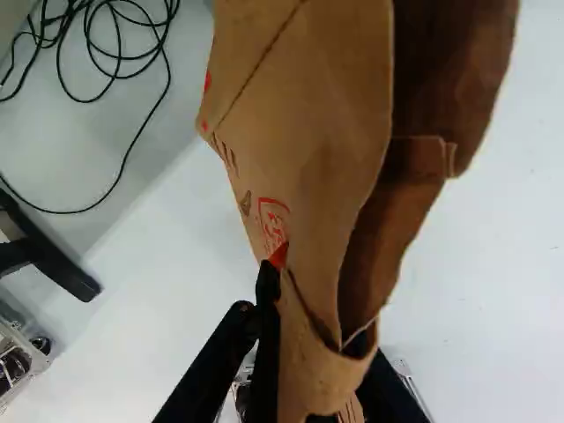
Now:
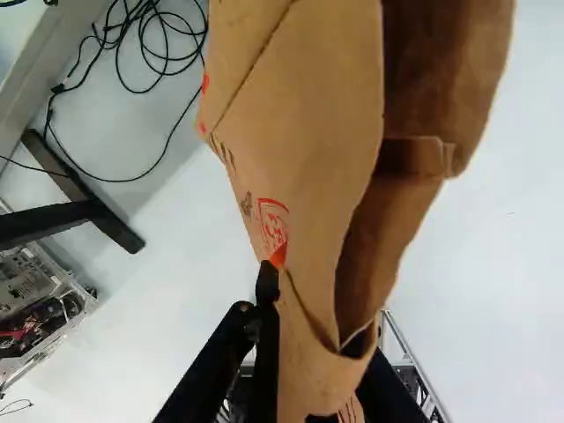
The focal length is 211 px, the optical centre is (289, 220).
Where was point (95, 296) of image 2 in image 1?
[47, 349]
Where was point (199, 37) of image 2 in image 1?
[160, 29]
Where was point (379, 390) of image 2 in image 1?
on the gripper
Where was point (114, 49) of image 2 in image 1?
[54, 48]
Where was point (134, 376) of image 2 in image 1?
out of view
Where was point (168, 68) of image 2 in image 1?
[121, 69]
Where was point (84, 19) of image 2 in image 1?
[17, 14]
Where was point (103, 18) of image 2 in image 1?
[39, 9]
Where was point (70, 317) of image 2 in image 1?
[16, 378]
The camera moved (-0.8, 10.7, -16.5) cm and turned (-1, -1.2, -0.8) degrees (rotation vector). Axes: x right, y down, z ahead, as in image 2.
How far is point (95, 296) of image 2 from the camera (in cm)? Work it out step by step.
Match in image 1: (47, 349)
Lens distortion: too large to triangulate
Estimated depth ≈ 92.3 cm
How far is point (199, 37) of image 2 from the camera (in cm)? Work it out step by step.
Match in image 1: (160, 29)
Lens distortion: too large to triangulate
Estimated depth ≈ 65.9 cm
